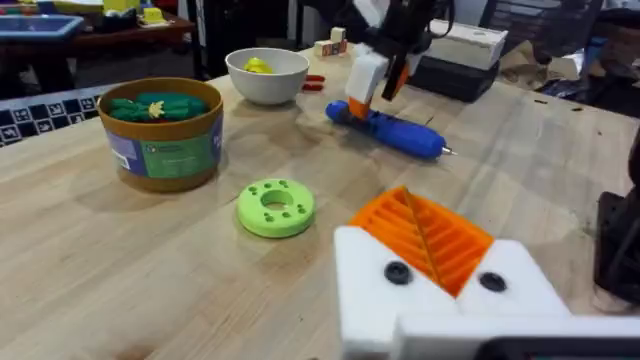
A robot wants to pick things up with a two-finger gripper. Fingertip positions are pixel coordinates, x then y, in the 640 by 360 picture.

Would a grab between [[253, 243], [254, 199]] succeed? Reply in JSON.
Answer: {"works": false, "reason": "finger_hits_object"}

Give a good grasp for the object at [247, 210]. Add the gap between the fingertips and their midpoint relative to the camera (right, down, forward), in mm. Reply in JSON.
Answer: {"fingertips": [[223, 232], [282, 208]], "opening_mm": 74, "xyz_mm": [-71, 41, 412]}

